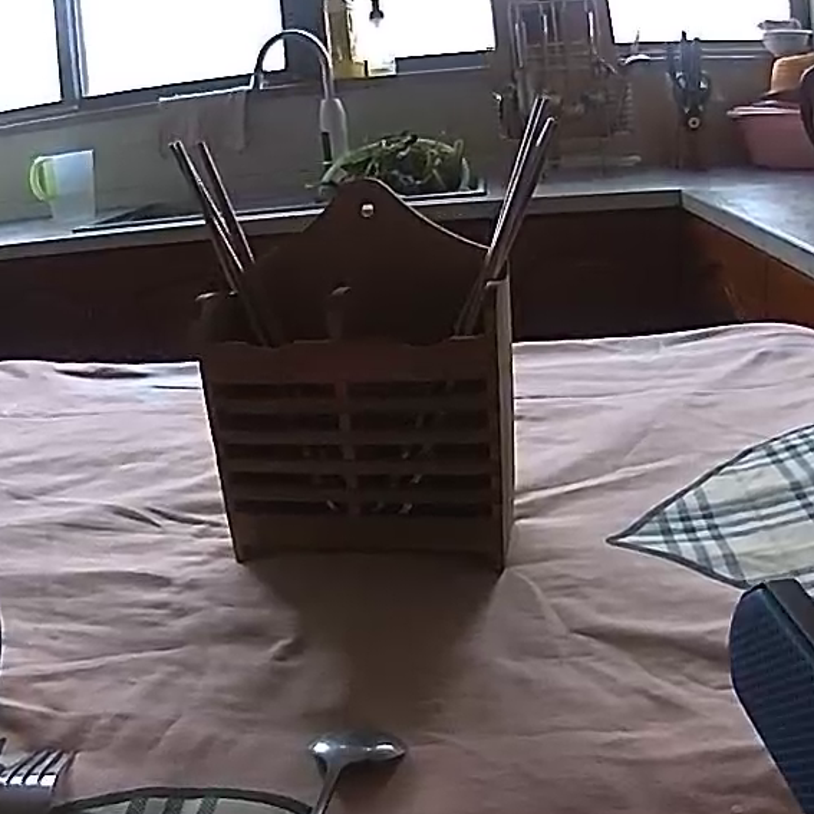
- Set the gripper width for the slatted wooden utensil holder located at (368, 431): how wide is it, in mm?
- I'd put it at 150 mm.
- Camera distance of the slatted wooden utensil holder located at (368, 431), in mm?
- Roughly 417 mm.
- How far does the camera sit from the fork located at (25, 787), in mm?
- Around 265 mm.
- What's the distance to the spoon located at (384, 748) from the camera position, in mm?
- Depth: 286 mm.
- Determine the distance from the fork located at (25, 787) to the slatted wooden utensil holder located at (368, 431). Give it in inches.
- My estimate is 8.9 in.
